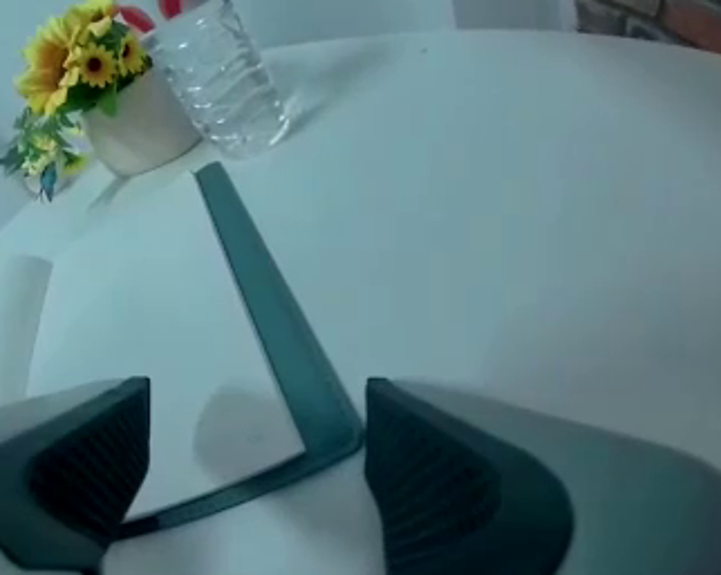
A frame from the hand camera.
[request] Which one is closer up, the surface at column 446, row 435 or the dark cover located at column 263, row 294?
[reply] The surface at column 446, row 435.
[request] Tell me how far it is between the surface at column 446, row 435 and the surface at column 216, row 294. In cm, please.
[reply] 12.0 cm.
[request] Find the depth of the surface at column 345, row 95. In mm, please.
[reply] 232 mm.
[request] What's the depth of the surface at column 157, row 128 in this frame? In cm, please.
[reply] 22.4 cm.
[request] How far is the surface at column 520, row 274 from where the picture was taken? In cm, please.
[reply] 13.2 cm.
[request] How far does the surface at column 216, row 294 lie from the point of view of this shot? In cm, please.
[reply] 15.3 cm.
